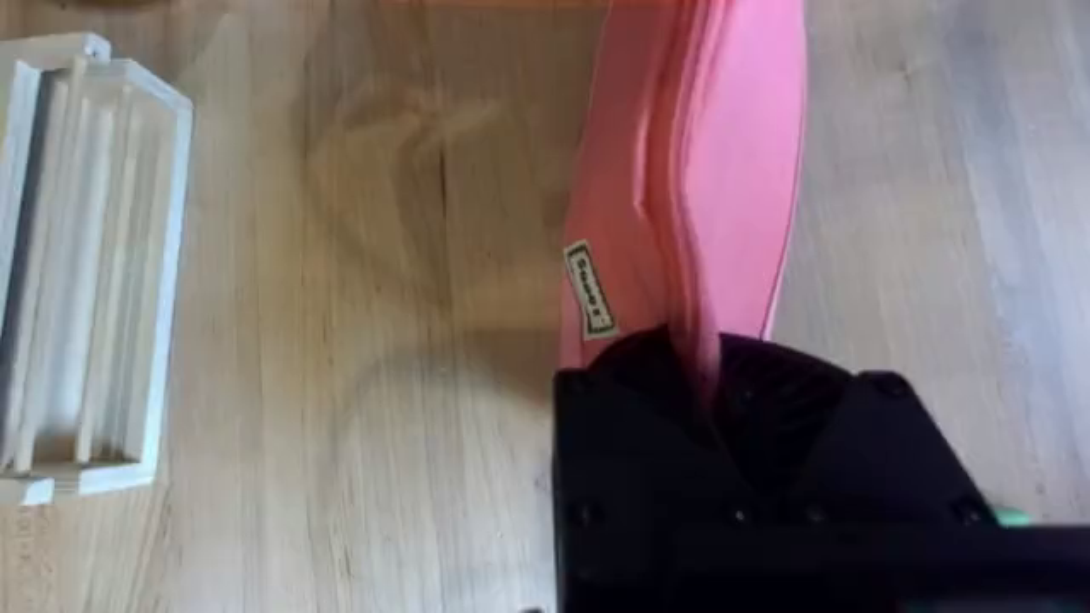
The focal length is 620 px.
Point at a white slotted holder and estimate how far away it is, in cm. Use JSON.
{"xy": [86, 273], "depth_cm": 27.4}
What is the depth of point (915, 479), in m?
0.107
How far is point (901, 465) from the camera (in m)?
0.110
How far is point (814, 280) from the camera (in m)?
0.267
